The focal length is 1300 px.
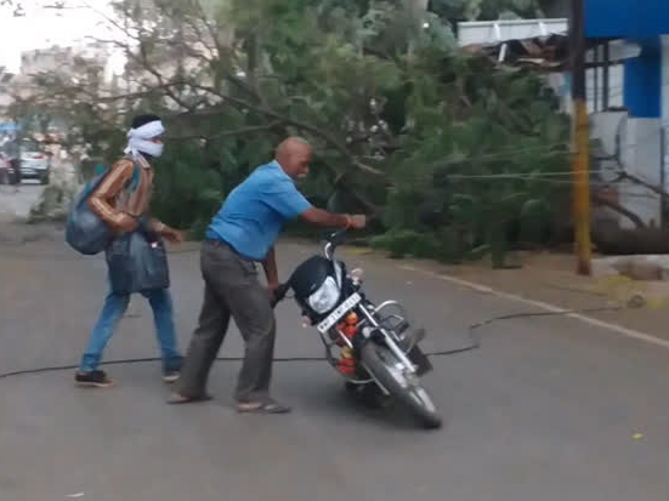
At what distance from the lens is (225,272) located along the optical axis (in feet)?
25.6

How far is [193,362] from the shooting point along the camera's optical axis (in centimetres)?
814

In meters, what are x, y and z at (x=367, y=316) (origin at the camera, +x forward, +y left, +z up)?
(7.69, -0.19, -0.39)

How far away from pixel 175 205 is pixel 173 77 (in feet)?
9.25

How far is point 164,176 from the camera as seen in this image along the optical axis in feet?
67.5

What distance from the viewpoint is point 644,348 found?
10.3 metres

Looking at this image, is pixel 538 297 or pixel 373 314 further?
pixel 538 297

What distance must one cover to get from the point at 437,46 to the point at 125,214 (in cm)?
1221

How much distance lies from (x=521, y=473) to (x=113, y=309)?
3.29m

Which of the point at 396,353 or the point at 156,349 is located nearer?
the point at 396,353

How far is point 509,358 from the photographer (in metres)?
9.88

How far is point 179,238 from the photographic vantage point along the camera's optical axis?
8.76 meters

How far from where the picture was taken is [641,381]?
29.3 feet

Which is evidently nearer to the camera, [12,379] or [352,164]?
[12,379]

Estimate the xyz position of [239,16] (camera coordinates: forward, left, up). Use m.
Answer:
(20.19, 1.48, 3.65)

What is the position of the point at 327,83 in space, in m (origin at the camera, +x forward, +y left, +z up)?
(19.76, 0.11, 2.55)

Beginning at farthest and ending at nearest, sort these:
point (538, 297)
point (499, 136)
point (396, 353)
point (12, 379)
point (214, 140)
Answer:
point (214, 140) → point (499, 136) → point (538, 297) → point (12, 379) → point (396, 353)

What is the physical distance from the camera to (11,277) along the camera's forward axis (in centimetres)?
1603

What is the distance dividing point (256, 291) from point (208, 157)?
13.2 m

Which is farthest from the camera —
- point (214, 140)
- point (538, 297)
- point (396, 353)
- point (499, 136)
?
point (214, 140)

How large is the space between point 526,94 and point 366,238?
320 centimetres

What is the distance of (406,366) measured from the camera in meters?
7.53

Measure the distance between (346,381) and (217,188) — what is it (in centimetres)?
1308
